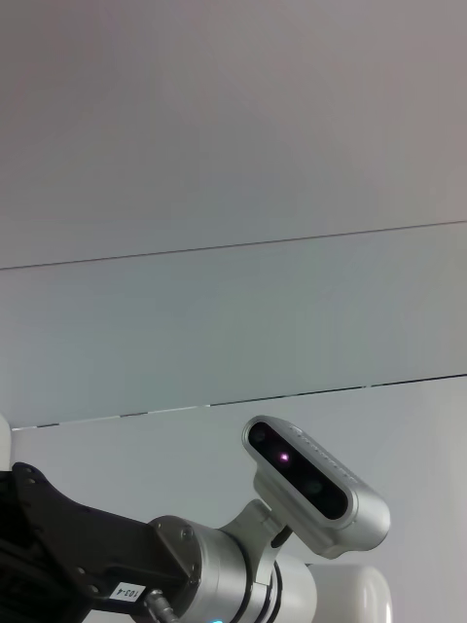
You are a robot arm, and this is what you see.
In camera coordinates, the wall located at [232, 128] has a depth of 0.555 metres.
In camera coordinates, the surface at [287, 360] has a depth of 0.908 metres.
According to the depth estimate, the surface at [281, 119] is 0.553 metres from the camera.
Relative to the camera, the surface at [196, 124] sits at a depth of 0.548 metres.
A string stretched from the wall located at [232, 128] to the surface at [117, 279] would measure 0.252 metres.
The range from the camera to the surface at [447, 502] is 0.878 metres.
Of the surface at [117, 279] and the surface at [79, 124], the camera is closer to the surface at [79, 124].
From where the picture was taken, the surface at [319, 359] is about 0.915 metres away.
